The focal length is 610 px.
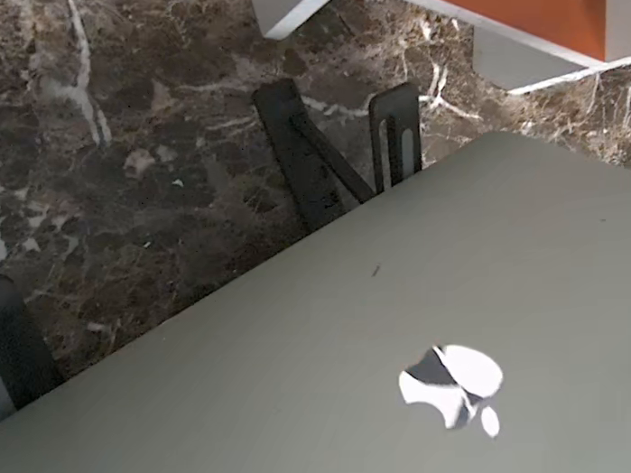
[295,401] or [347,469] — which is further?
[295,401]

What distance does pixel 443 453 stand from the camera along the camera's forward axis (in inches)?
6.28

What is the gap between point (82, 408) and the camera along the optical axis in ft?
0.662

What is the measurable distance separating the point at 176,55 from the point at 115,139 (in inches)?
2.20

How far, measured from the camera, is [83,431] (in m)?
0.194

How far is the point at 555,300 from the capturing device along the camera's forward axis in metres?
0.194

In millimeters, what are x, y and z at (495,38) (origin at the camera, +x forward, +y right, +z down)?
(435, 135, -139)

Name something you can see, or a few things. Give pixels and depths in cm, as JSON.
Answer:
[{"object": "laptop lid", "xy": [310, 356], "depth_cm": 19.9}]

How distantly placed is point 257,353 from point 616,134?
473mm

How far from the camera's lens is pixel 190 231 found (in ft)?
1.162

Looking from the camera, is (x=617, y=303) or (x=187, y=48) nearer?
(x=617, y=303)

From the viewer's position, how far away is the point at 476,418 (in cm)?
16.6

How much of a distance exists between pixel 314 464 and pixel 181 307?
20.0 centimetres

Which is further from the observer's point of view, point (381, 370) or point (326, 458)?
point (381, 370)

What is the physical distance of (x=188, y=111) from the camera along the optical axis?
355 mm

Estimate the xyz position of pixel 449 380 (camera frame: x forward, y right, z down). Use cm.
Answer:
(17.8, 4.1, 4.0)

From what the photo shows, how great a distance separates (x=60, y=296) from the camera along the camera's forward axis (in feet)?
1.064

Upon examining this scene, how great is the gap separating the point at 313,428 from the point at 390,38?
310mm
